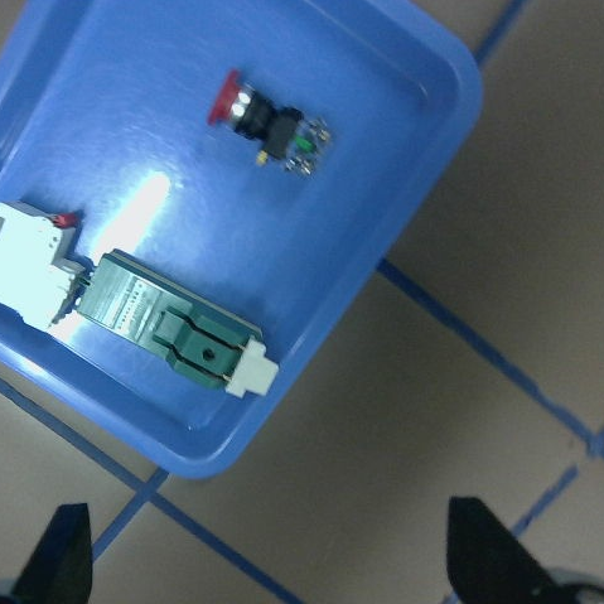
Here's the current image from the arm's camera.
Along the approach direction, how far is the red cap at <220, 112> past the fingertips?
A: 12.9 centimetres B: 22.0 centimetres
B

Is the red cap at <220, 112> leftward or rightward of the gripper?
A: right B: left
B

